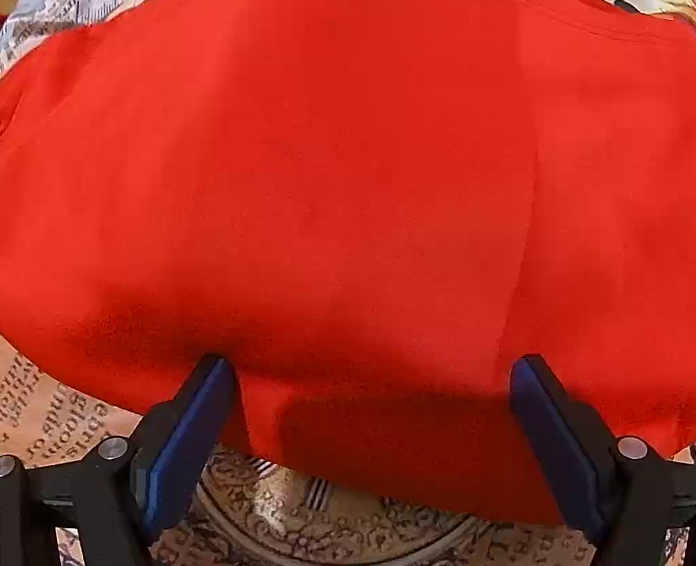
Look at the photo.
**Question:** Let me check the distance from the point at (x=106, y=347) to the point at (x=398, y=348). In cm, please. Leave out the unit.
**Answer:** 8.6

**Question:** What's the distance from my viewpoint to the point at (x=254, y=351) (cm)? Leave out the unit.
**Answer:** 10.6

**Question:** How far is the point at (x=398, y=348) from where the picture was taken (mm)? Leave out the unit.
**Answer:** 99

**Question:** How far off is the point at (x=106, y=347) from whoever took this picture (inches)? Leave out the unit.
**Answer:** 4.4

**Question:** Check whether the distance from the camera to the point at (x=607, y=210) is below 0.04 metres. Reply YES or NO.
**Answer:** NO

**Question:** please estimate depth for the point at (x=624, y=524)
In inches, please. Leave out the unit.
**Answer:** 1.9

